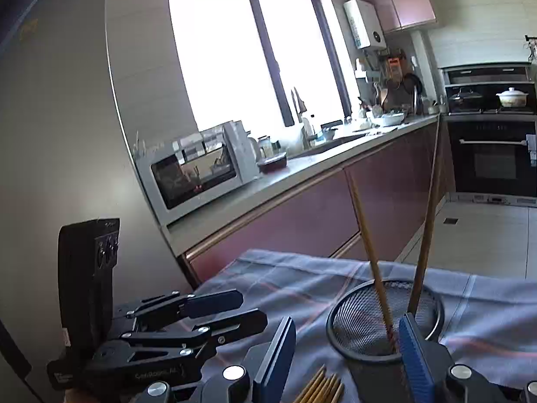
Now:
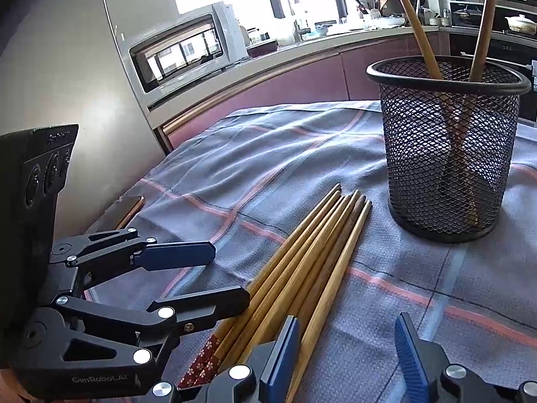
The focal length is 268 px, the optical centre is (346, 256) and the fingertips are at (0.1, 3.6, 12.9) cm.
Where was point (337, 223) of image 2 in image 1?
[319, 401]
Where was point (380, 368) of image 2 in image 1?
out of view
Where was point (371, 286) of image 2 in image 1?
out of view
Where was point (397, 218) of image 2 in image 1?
[360, 398]
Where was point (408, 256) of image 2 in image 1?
out of view
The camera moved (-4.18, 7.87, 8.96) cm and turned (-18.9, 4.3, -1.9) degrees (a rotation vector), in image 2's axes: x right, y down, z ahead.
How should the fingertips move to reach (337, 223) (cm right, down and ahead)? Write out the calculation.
Match in image 1: (319, 401)
Lens distortion: too large to triangulate
Estimated depth: about 17.3 cm
Right of the camera = (x - centre x) * depth / focal length = (337 - 346) * 17.3 / 268 = -0.6 cm
Down from the camera = (y - centre y) * depth / focal length = (223 - 256) * 17.3 / 268 = -2.1 cm
Offset = (right, down, depth) - fingertips = (-0.6, -2.1, 17.3) - (0.1, 3.6, 12.9) = (-0.7, -5.7, 4.4) cm
Between the fingers? no
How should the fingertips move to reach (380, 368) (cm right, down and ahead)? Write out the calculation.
Match in image 1: out of view, so can't triangulate
Estimated depth: about 11.5 cm
Right of the camera: about 1.6 cm
Down from the camera: about 5.1 cm
Offset = (right, down, depth) - fingertips = (1.6, 5.1, 11.5) - (0.1, 3.6, 12.9) = (1.5, 1.5, -1.4) cm
Between the fingers? maybe
